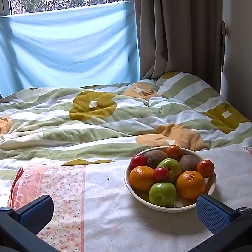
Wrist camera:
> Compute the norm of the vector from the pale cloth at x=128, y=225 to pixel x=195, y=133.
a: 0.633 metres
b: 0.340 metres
a
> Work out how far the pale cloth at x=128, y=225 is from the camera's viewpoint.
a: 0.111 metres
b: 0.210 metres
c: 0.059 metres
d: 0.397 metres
d
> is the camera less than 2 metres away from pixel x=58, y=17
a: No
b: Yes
b
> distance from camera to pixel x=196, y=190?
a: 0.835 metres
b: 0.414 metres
b
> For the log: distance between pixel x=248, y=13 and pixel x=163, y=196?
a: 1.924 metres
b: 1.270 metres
b
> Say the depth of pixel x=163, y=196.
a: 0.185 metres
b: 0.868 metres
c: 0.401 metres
c
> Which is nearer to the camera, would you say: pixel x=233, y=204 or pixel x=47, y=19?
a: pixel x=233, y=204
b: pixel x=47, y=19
a
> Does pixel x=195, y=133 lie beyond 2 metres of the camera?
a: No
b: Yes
a
